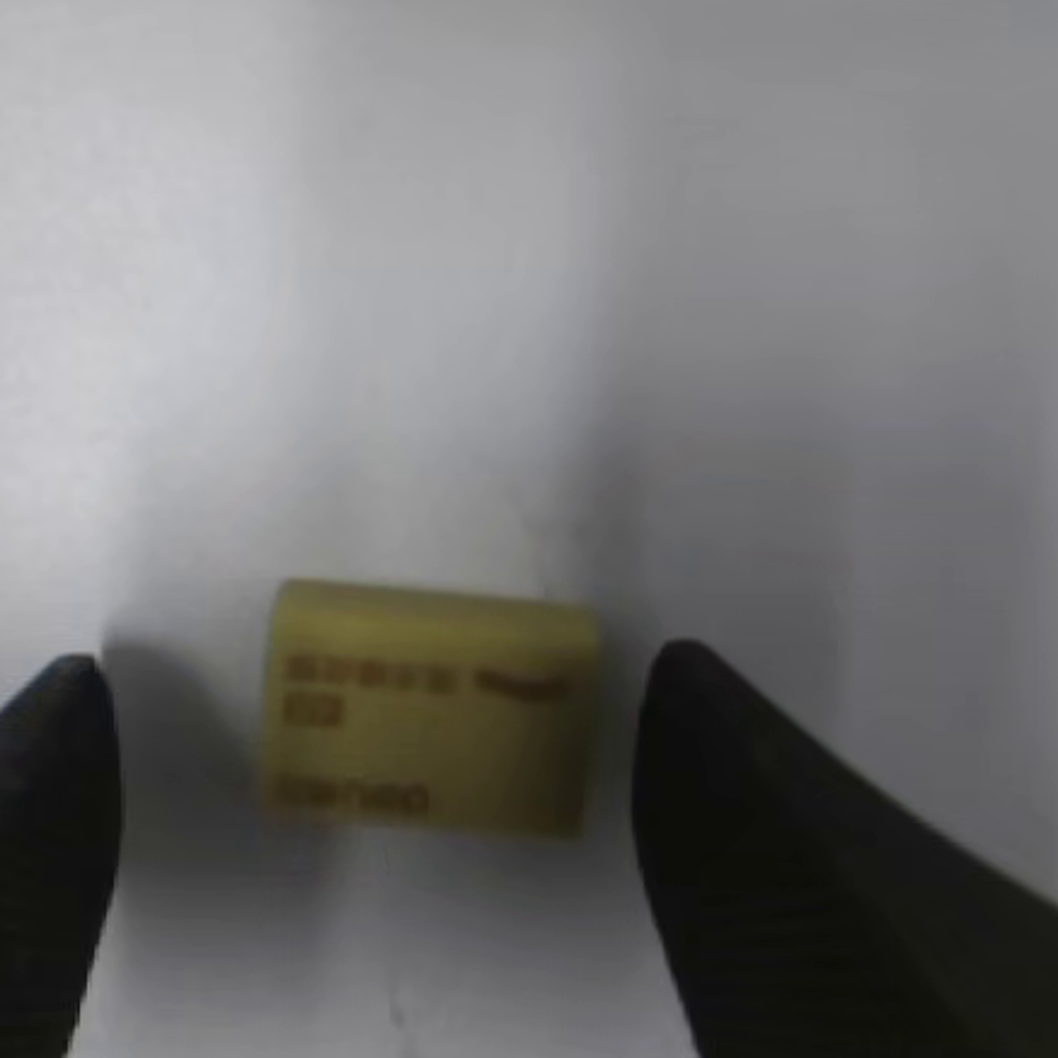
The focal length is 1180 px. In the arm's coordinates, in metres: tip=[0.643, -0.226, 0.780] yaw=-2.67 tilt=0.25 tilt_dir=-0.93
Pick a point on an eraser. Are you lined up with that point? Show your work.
Eraser: pixel (420, 708)
Going straight down, the gripper lands at: (383, 741)
Offset right in the picture ≈ 0.004 m
Offset up in the picture ≈ 0.008 m
Picture right, in the arm's axes = (cos(yaw), sin(yaw)) = (cos(-2.67), sin(-2.67)) = (-0.891, -0.454)
Picture up, in the arm's axes = (-sin(yaw), cos(yaw)) = (0.454, -0.891)
Move = offset right × picture right + offset up × picture up = 0.004 × (-0.891, -0.454) + 0.008 × (0.454, -0.891) = (0.000, -0.009) m
Target = tip + move = (0.643, -0.226) + (0.000, -0.009) = (0.643, -0.235) m
Distance to move = √(0.000² + (-0.009)²) = 0.009 m
Lined up (within 0.02 m)? 0.009 < 0.02, so yes
